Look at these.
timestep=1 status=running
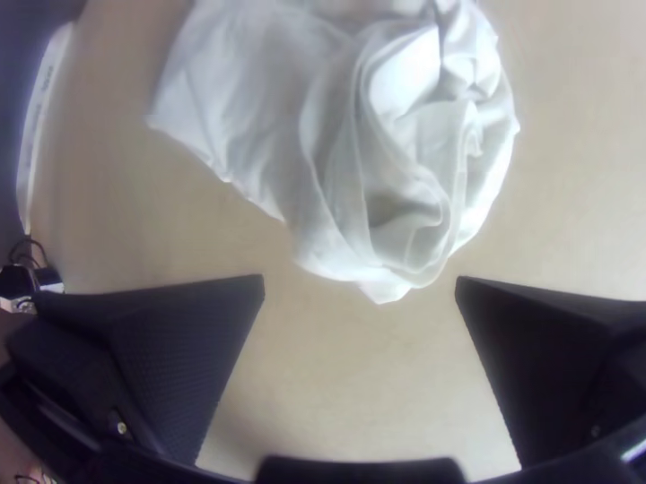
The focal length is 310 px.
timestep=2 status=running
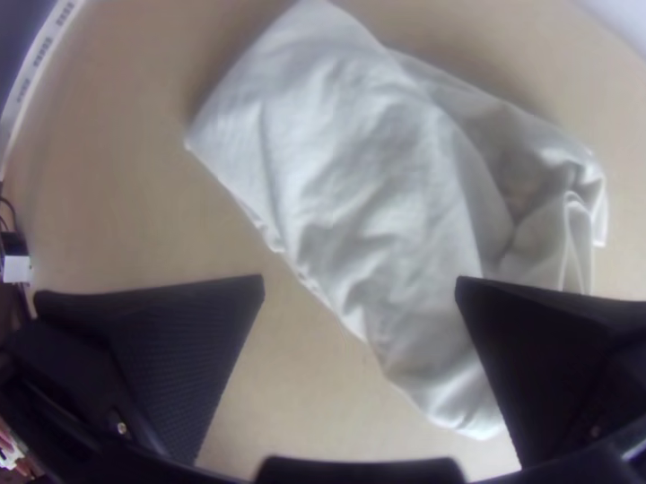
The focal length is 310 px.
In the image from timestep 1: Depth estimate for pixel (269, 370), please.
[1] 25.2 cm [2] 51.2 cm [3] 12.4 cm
[1]

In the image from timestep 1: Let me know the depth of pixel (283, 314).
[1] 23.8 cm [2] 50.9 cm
[1]

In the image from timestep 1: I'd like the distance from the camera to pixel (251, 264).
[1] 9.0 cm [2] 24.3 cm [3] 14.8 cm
[2]

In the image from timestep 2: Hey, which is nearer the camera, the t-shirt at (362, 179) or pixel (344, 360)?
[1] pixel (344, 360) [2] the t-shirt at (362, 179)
[2]

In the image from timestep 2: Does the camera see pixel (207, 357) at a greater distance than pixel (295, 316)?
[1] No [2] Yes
[1]

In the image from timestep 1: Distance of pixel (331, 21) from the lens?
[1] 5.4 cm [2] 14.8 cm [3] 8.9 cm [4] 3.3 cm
[2]

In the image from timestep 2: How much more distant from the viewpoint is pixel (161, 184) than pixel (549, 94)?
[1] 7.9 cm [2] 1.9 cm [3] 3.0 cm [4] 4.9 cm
[1]

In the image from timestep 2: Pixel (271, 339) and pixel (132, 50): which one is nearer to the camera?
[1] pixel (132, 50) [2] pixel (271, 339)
[2]

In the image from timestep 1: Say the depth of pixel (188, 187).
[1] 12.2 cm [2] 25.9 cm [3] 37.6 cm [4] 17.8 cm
[2]

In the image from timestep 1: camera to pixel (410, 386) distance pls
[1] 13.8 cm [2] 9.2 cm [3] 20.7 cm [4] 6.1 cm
[3]

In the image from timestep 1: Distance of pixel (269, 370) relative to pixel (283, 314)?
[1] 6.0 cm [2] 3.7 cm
[1]

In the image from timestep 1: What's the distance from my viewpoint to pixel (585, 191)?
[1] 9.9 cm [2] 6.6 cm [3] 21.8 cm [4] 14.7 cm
[4]

